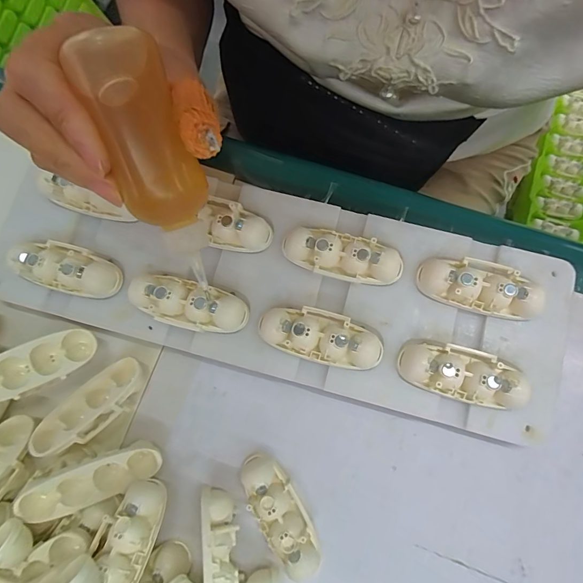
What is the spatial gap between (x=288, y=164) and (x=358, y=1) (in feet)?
0.324

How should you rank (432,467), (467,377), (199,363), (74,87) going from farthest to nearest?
(199,363) > (432,467) > (467,377) > (74,87)

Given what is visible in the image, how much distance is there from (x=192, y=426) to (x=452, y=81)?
0.855 ft

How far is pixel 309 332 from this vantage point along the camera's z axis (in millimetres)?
194

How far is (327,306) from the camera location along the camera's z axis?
212 mm

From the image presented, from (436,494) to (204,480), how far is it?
0.411ft

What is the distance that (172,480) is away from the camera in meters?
0.221

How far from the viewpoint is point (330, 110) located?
301 mm

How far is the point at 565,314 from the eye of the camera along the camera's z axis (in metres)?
0.198

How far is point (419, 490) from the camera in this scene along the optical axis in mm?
207

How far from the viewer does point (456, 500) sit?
20.4 centimetres

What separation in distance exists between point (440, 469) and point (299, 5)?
0.270m

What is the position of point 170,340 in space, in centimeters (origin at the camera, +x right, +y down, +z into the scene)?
(-6.5, 2.7, 21.8)

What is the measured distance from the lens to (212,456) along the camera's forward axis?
222mm

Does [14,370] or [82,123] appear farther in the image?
[14,370]

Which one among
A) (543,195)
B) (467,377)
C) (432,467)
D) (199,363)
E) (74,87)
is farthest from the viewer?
(543,195)

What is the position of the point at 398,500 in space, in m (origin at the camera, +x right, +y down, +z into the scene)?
(0.057, 0.111, 0.207)

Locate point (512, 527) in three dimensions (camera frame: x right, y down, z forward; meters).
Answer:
(0.115, 0.122, 0.198)

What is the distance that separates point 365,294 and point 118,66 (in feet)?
0.486

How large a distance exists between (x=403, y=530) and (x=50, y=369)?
211 millimetres

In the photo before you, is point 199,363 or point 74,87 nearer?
point 74,87

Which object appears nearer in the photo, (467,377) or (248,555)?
(467,377)

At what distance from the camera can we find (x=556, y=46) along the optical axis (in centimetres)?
22.0
